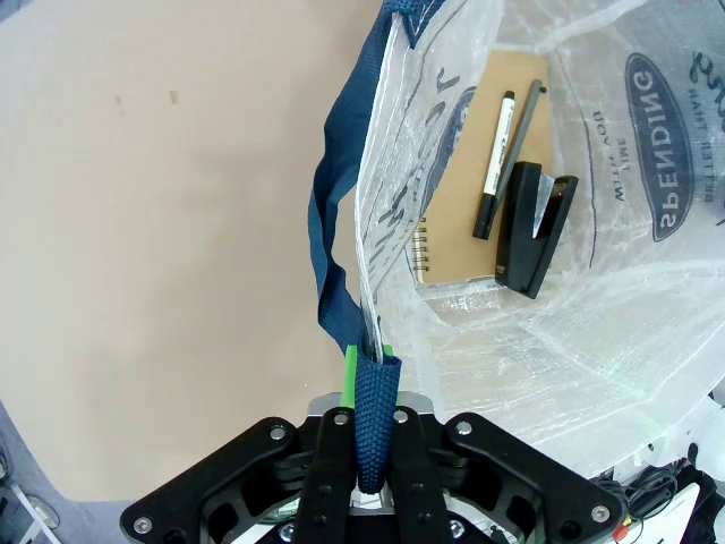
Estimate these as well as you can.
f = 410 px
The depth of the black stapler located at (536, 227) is 13.1 inches.
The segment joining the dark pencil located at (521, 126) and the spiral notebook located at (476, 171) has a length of 2.5 inches.
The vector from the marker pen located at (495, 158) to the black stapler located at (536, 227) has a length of 2.9 inches.
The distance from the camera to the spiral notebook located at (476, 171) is 14.1 inches.
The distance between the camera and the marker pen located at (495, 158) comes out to 13.7 inches.
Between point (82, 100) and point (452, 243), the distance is 15.1 inches.
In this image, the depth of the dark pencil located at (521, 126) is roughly 13.6 inches.
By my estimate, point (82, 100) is 11.9 inches from the camera.
